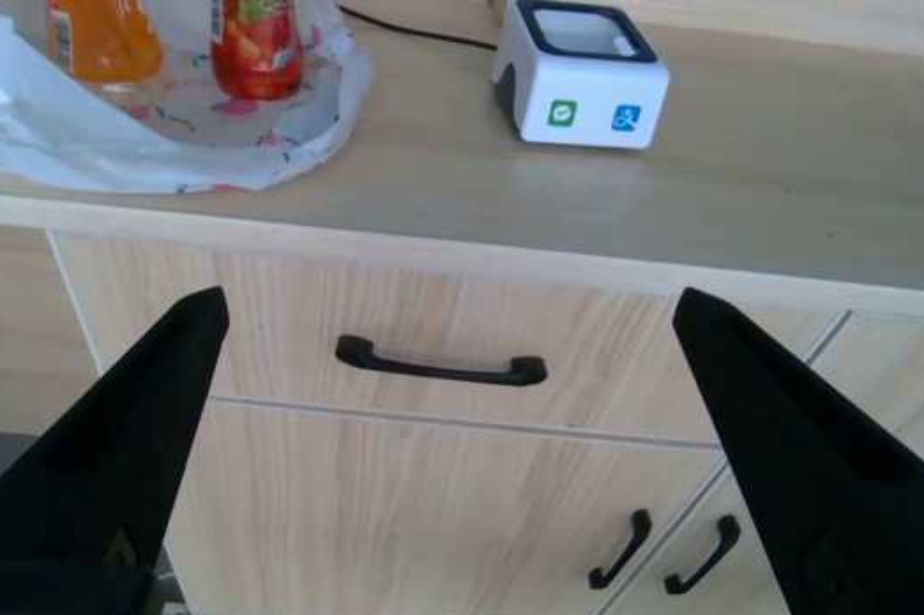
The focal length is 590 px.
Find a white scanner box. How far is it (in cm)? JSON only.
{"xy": [580, 73], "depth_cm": 37.1}
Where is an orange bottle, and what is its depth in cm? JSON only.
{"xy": [105, 46], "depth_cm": 35.6}
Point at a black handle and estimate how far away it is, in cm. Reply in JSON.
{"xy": [525, 373], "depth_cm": 35.2}
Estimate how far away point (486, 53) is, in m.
0.523
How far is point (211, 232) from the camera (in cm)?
30.3
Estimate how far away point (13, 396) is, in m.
1.132
